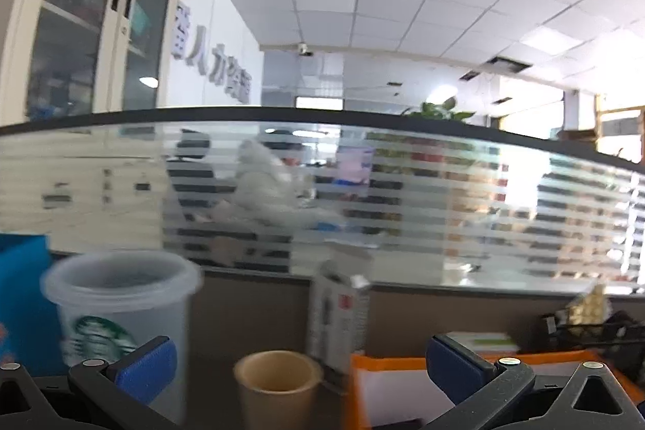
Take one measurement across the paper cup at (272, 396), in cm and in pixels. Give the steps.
Physical size: about 6.6 cm
Edges: (240, 396), (314, 396)
Size in the image = 314 - 240 = 74 px
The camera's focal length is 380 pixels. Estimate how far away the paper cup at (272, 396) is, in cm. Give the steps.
Depth = focal length * physical size / size in the image = 380 * 6.6 / 74 = 33.9 cm
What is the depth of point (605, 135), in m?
3.93
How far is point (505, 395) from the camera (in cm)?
7.5
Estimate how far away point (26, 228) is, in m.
0.54
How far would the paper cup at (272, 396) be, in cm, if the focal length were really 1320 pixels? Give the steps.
Depth = focal length * physical size / size in the image = 1320 * 6.6 / 74 = 117.7 cm
